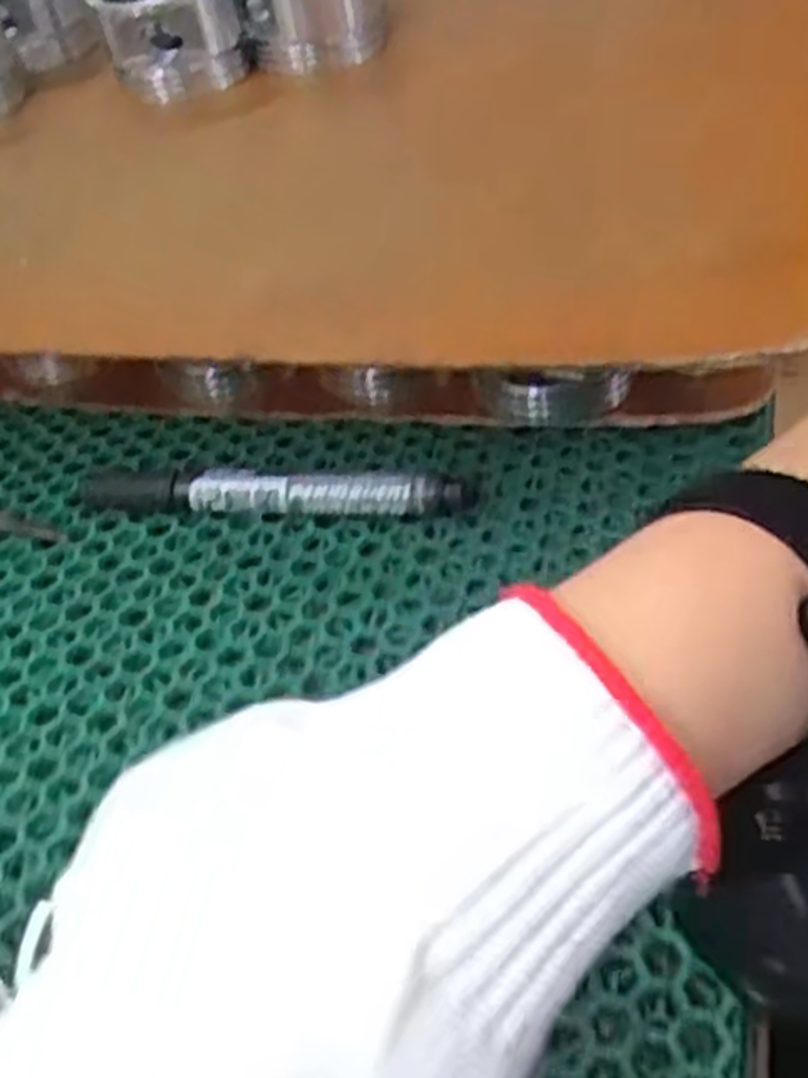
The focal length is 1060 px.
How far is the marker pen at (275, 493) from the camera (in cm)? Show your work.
Edge pixels: (78, 491), (474, 496)
Actual size parallel to the image plane ≈ 14.4 cm
Size in pixels = √((474 − 78)² + (496 − 491)²) = 396 px
Depth = focal length × actual size / size in pixels = 1060 × 14.4 / 396 = 38.5 cm
